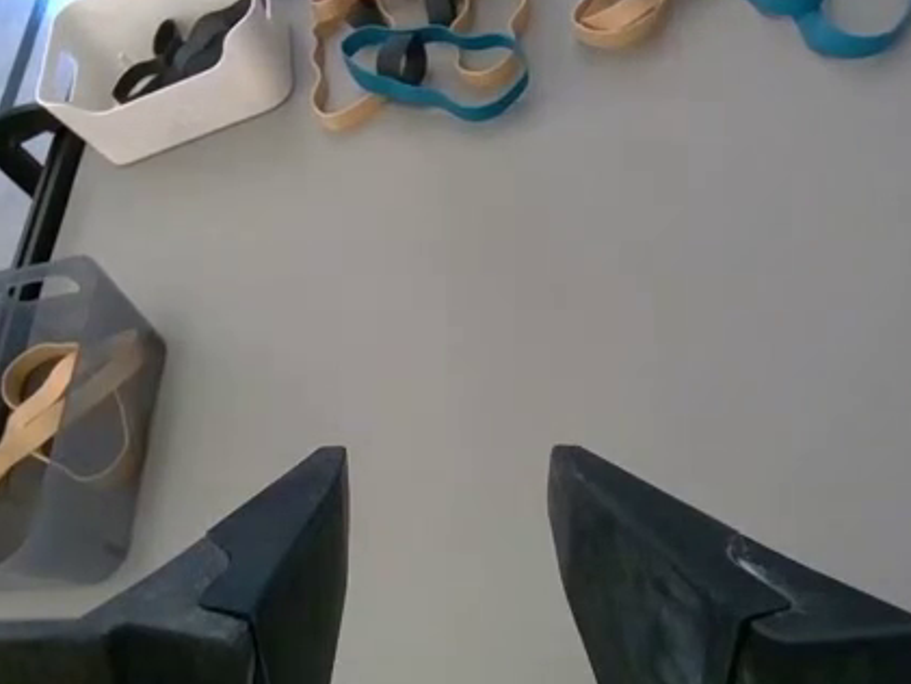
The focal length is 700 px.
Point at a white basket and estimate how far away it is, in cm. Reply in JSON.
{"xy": [104, 27], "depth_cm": 62.2}
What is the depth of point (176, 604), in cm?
6.1
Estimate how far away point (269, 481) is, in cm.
41.4
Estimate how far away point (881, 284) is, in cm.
34.7
